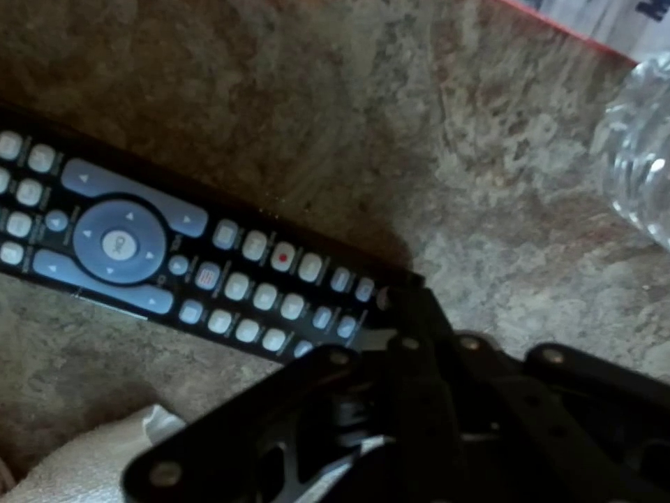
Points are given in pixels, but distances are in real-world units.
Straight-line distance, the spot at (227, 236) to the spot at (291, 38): 6.2 cm.
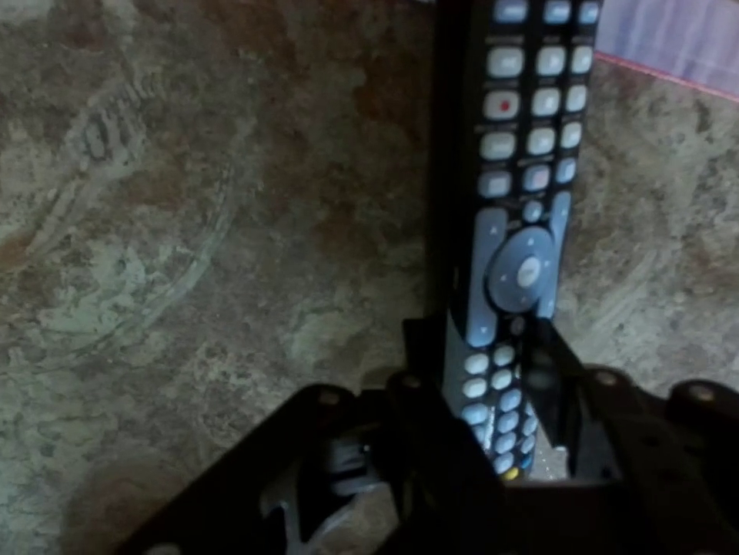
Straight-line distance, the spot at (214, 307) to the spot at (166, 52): 8.1 cm.
